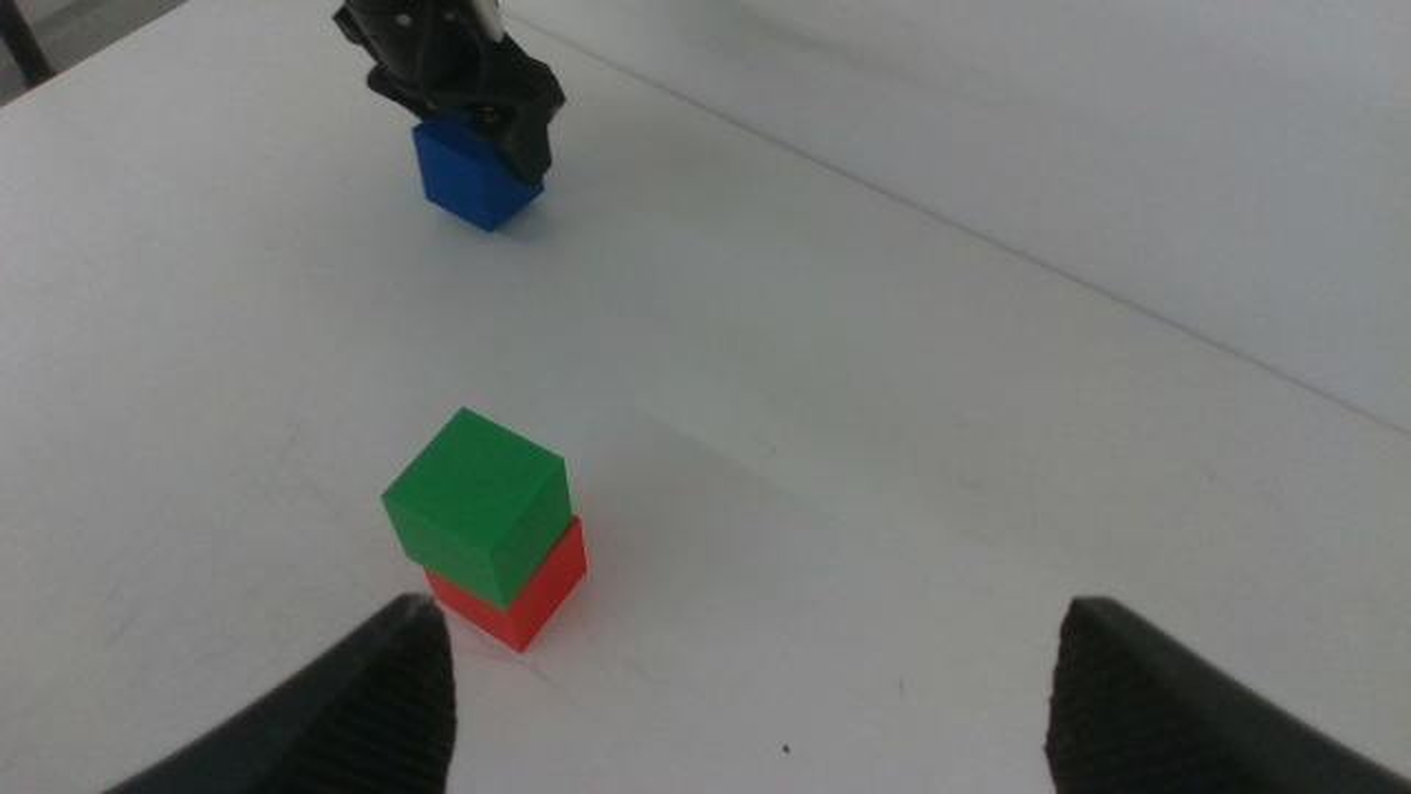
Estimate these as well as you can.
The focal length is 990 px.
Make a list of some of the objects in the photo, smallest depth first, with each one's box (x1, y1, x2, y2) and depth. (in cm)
- green cube: [381, 408, 571, 609]; 38.6 cm
- red cube: [426, 516, 586, 653]; 45.0 cm

